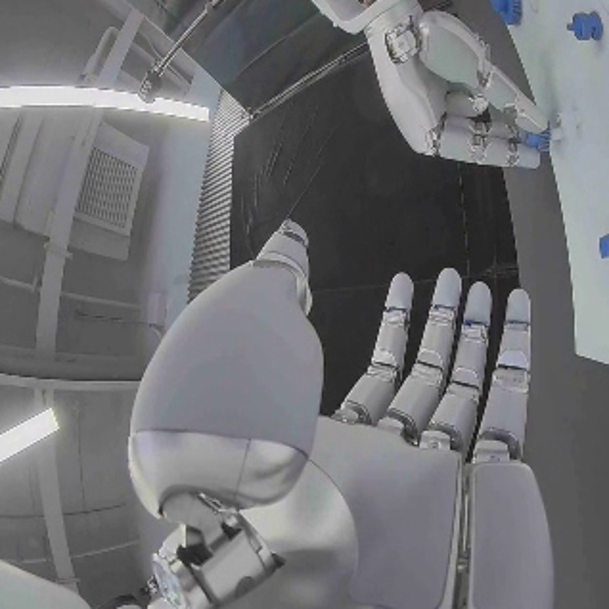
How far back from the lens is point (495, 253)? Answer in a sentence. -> That's 0.5m.
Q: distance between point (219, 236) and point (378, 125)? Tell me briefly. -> ~1.1m
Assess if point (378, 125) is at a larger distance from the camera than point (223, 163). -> Nope
